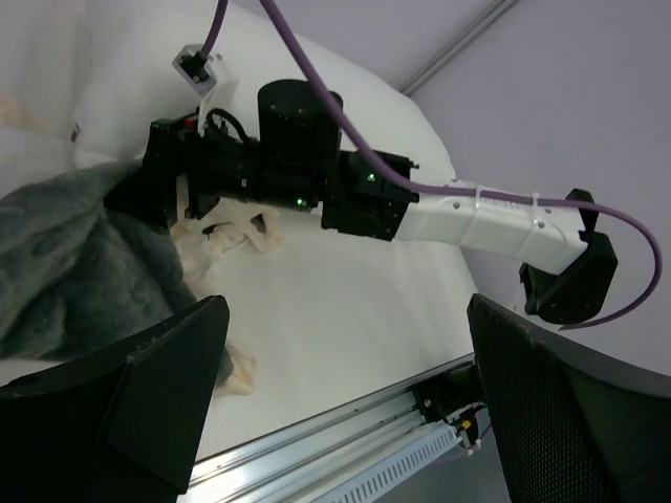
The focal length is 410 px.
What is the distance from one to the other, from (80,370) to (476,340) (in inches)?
4.51

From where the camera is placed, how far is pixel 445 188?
379mm

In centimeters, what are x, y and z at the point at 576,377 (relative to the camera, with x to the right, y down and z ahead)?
(4.5, 2.4, 7.7)

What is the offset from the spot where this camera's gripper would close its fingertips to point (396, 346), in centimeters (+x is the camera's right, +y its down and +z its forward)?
(9.7, 14.5, 56.5)

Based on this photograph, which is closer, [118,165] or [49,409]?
[49,409]

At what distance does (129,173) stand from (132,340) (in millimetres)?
318

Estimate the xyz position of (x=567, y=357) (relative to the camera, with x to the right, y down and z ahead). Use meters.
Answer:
(0.049, 0.023, 0.087)

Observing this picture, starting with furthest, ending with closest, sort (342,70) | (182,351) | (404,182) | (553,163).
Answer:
(553,163), (342,70), (404,182), (182,351)

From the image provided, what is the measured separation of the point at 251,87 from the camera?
483 mm

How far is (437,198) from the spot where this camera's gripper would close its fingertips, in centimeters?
25.5

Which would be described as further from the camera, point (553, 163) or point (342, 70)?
point (553, 163)

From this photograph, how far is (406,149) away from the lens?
67.1 centimetres

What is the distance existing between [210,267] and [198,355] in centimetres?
43.6

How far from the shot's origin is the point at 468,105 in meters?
1.04

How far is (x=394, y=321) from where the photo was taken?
73.8 centimetres

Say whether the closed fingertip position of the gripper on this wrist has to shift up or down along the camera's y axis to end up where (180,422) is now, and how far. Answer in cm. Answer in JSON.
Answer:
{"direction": "down", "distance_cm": 2.7}

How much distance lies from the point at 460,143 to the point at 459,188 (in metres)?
0.73

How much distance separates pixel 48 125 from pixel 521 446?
1.908 ft

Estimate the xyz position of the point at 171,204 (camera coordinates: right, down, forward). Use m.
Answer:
(-0.158, -0.044, 0.381)

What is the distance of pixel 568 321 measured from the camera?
0.44m

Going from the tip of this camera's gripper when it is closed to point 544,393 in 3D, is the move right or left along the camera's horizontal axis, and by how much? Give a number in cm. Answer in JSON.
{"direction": "right", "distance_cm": 4.4}

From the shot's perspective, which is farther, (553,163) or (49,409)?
(553,163)

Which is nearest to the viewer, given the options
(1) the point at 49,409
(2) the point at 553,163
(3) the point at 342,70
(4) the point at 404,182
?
(1) the point at 49,409

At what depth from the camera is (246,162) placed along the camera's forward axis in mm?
368

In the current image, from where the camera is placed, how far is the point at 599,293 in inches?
15.89

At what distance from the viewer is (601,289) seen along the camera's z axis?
399 millimetres

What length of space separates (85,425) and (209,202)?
13.77 inches
